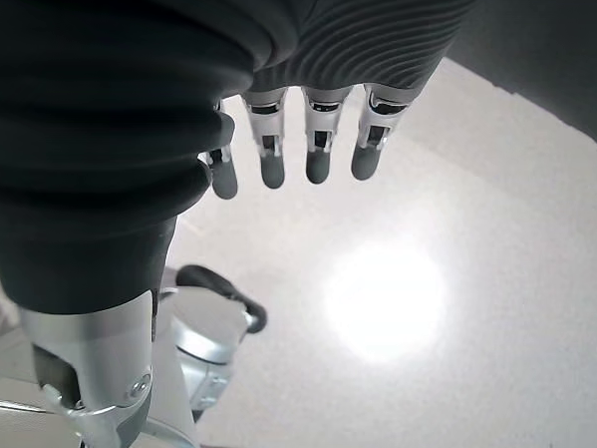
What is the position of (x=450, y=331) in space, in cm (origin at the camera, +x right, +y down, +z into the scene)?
(29.8, 21.1, 60.1)

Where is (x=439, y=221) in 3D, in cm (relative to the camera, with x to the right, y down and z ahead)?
(27.5, -0.5, 60.3)

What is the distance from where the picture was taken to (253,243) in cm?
58.5

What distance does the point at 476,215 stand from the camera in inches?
23.98

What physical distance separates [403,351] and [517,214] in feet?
1.166

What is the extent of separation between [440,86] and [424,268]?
36.1 centimetres

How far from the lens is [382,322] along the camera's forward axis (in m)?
0.593

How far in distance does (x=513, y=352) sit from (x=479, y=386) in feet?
0.313

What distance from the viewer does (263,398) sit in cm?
57.5

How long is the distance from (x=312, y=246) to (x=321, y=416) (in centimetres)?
32.0

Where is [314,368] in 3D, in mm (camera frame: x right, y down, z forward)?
(31, 275, 583)

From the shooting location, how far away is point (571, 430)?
0.612m

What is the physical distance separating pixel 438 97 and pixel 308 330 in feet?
1.710

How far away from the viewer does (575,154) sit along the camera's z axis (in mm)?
623

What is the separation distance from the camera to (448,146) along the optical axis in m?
0.608

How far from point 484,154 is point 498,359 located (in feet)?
1.332

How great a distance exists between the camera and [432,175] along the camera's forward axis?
604 millimetres

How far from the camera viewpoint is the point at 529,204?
617 mm
